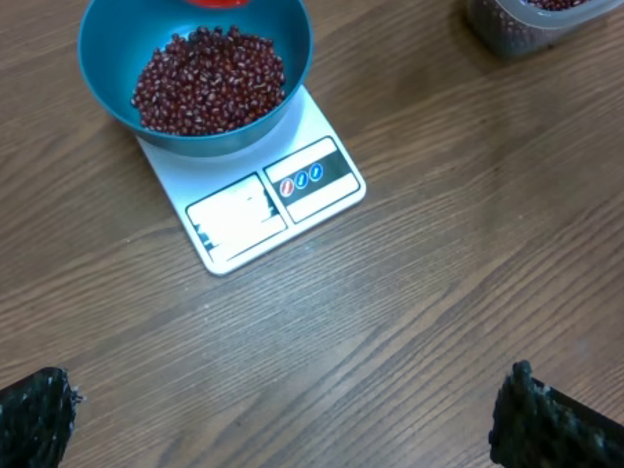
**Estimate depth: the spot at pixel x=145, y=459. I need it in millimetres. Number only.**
323

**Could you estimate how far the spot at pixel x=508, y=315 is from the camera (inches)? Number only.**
15.0

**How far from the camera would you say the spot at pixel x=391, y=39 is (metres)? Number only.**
0.459

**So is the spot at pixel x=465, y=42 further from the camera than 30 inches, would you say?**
no

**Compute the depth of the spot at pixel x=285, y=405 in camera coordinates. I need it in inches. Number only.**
13.5

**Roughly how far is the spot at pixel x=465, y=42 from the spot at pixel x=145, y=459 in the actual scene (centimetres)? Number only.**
48.0

